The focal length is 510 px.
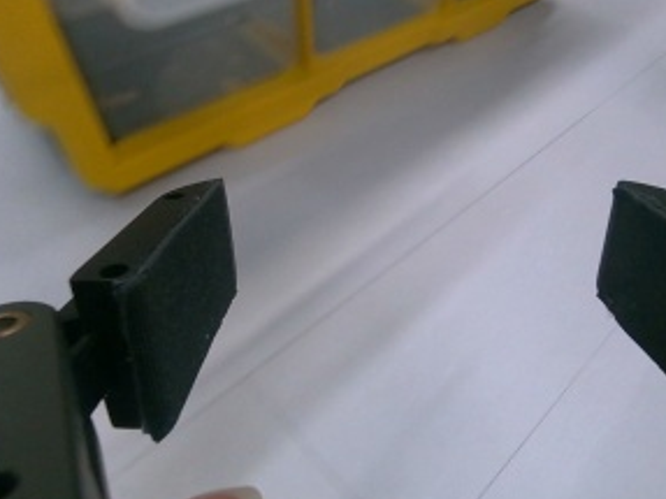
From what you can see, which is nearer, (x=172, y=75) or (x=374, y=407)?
(x=374, y=407)

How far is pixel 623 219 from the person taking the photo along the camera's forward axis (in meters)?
0.093

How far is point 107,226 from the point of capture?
0.840ft

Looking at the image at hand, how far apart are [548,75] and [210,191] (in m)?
0.319

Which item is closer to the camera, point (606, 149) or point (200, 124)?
point (200, 124)

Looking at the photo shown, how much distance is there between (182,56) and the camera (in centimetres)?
25.1

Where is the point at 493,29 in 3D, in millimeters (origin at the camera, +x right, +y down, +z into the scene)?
(124, -171, 380)

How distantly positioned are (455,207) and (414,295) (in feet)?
0.204

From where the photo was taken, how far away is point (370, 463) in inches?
7.14

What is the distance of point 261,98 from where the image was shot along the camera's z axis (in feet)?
0.928

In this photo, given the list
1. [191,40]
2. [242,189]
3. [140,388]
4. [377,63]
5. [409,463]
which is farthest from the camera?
[377,63]

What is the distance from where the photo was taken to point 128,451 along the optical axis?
0.614ft

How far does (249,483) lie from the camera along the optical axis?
0.178 metres

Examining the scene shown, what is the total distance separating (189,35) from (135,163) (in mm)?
66

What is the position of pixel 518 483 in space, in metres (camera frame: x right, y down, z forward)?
(0.067, 0.085, 0.175)

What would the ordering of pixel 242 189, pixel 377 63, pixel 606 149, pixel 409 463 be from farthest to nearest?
pixel 377 63, pixel 606 149, pixel 242 189, pixel 409 463

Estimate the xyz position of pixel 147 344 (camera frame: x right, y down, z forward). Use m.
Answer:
(-0.027, 0.014, 0.078)

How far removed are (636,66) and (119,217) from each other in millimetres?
363

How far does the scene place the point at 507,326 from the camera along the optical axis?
0.709ft

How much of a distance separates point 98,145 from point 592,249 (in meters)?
0.241

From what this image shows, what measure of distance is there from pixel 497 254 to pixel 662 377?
3.51 inches

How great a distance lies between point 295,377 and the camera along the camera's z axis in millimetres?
203

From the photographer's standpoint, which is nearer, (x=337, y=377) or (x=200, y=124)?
(x=337, y=377)
